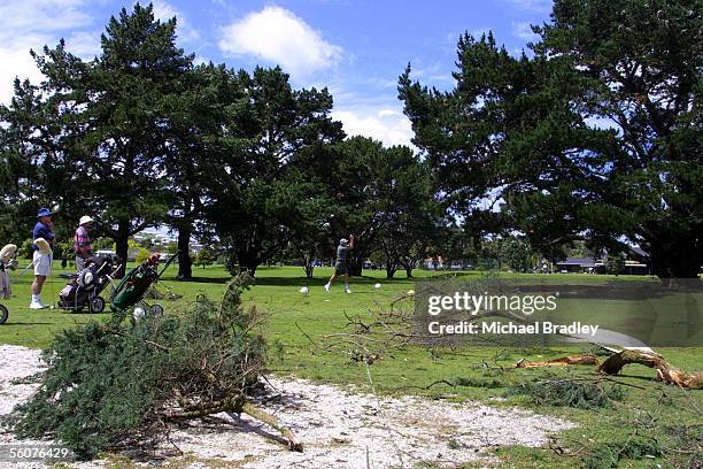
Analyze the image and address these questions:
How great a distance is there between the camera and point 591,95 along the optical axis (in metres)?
26.6

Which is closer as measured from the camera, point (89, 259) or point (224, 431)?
point (224, 431)

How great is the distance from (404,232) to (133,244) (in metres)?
23.4

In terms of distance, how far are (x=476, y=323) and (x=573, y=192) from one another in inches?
643

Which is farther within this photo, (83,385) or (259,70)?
(259,70)

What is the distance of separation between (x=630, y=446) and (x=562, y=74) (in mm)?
23199

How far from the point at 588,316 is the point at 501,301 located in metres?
1.98

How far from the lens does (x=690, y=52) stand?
85.4 feet

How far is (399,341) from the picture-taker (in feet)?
33.2

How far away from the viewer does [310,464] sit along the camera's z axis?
4.49m

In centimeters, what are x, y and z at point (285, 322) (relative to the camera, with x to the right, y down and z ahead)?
(-126, 168, 1280)

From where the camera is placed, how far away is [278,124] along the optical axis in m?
45.4

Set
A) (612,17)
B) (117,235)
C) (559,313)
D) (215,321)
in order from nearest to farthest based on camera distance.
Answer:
(215,321) → (559,313) → (612,17) → (117,235)

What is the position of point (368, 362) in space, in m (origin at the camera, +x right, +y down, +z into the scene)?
(0.21, 1.63, 8.55)

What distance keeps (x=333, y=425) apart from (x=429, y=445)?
2.89 ft

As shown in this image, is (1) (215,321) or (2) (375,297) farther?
(2) (375,297)

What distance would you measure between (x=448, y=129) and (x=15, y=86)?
21.6 meters

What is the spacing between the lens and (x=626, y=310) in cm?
1436

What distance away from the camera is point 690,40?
25.9m

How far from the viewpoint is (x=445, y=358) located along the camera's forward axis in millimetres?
9656

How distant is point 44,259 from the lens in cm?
1265

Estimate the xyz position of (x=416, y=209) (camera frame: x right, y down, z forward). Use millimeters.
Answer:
(4872, -1854, 50406)

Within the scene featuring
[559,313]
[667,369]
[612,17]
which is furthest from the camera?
[612,17]
